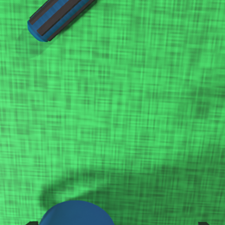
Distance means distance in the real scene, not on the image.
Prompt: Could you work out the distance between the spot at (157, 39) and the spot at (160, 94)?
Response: 0.040 m

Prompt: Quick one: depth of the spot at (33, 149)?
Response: 0.219 m

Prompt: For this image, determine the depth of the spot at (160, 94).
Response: 0.201 m

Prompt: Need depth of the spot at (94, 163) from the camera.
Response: 0.219 m

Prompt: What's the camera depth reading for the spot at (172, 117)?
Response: 0.205 m

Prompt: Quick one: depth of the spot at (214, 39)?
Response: 0.187 m

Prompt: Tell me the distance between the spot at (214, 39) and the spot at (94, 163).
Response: 0.132 m

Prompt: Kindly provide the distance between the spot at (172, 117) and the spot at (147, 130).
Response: 0.021 m

